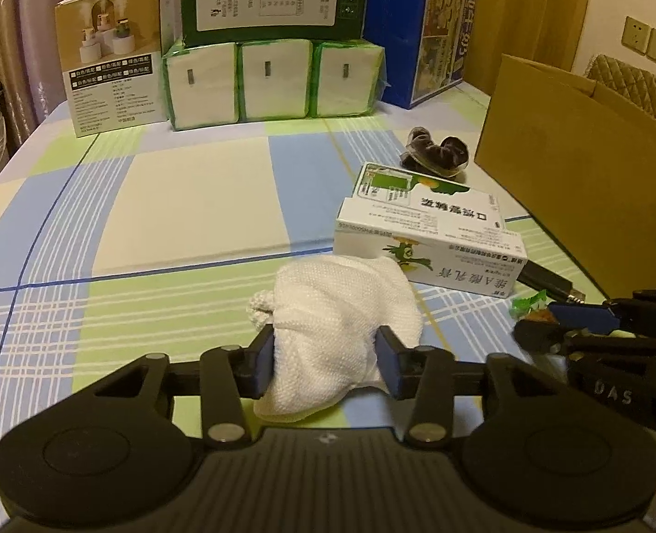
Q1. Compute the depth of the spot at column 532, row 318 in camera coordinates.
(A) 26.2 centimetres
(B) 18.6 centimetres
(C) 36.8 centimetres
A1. B

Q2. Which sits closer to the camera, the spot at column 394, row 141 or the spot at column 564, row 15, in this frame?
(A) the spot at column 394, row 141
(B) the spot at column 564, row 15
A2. A

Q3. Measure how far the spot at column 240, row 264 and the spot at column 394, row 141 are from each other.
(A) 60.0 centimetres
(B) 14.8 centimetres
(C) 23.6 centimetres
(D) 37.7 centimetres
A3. C

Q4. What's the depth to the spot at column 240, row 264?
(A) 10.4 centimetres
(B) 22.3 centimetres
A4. B

